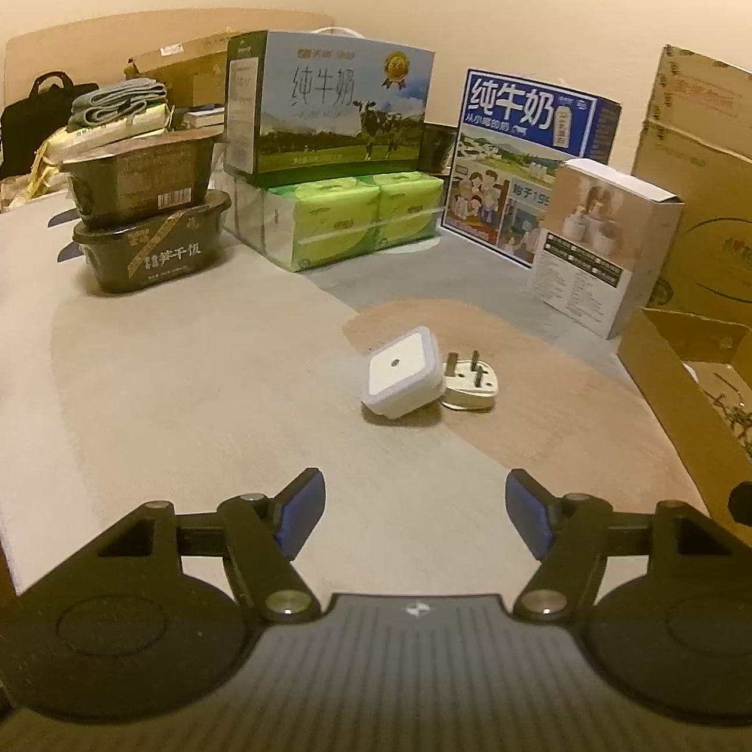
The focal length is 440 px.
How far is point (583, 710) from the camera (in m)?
0.038
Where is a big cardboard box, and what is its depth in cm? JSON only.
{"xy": [657, 341], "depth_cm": 38.6}
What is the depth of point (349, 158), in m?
0.535
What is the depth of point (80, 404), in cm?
28.5
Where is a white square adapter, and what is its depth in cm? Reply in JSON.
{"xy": [407, 371], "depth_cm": 31.9}
